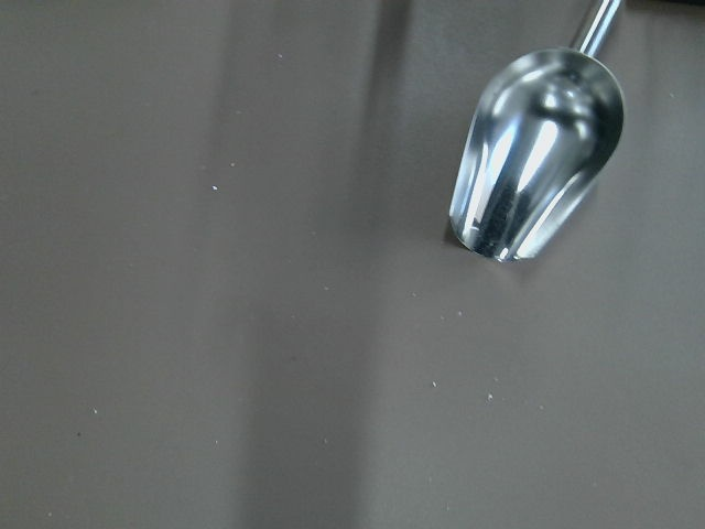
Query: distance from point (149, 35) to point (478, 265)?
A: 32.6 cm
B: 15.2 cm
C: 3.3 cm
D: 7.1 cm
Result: A
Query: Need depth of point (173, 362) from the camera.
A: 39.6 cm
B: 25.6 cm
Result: A
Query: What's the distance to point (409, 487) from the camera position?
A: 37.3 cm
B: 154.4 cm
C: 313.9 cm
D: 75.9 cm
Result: A
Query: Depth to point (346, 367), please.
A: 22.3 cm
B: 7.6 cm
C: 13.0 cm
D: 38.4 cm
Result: D
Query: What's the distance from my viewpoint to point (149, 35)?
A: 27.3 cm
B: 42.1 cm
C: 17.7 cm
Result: B
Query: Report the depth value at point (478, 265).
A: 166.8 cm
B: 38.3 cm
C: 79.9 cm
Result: B
